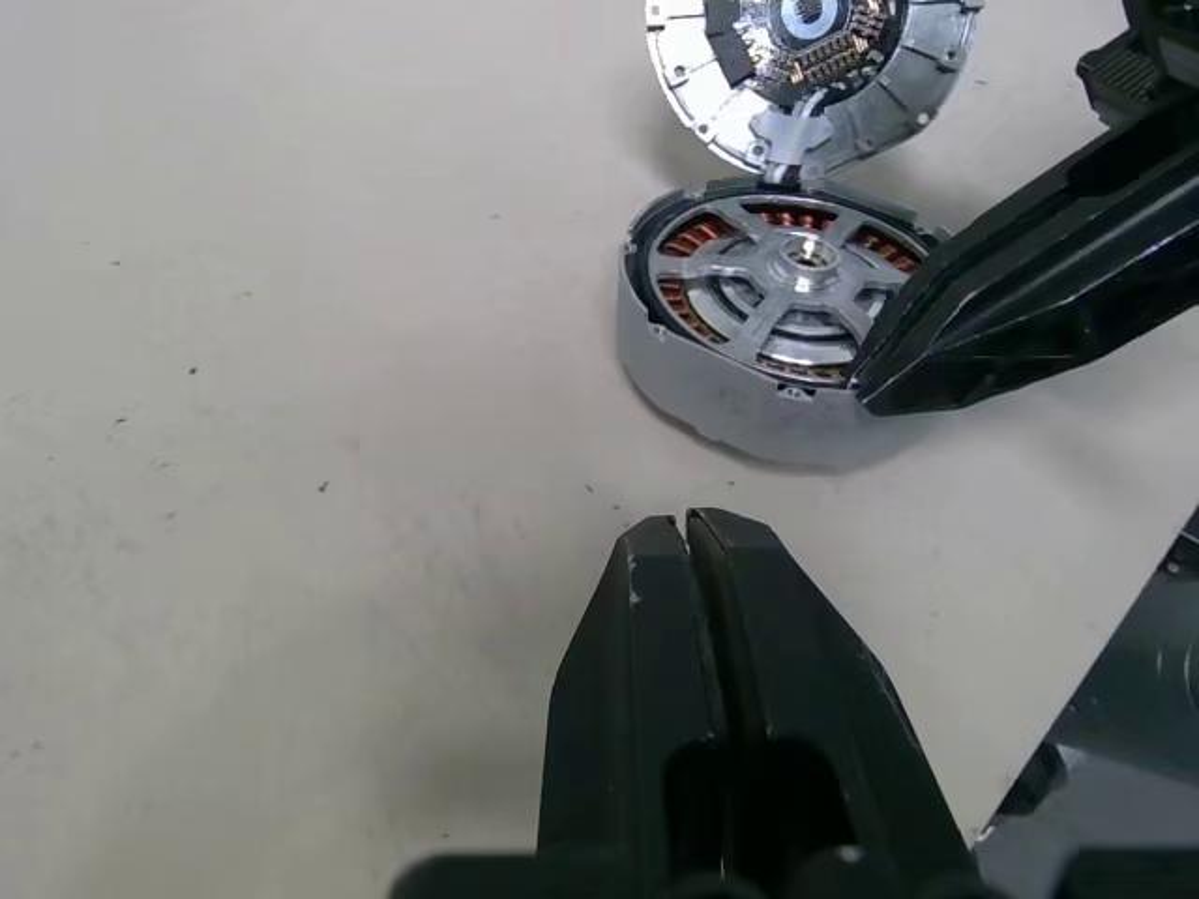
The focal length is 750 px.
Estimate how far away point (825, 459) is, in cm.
17.2
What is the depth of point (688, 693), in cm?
6.4
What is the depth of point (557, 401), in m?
0.18
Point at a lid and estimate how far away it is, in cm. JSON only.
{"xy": [797, 88], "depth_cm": 18.9}
